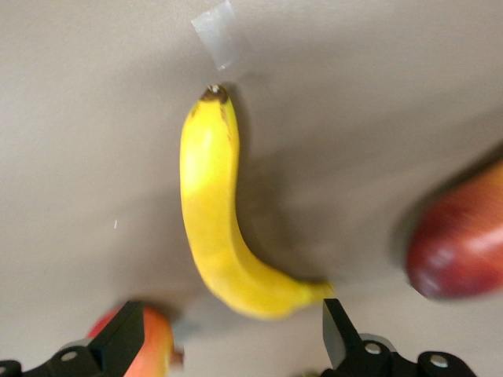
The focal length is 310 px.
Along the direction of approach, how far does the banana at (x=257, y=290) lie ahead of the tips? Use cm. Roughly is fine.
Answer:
Roughly 6 centimetres.
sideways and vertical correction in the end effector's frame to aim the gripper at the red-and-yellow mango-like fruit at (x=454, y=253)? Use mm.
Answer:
The gripper should go 128 millimetres right and 25 millimetres up.
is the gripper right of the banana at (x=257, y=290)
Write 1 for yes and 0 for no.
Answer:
0
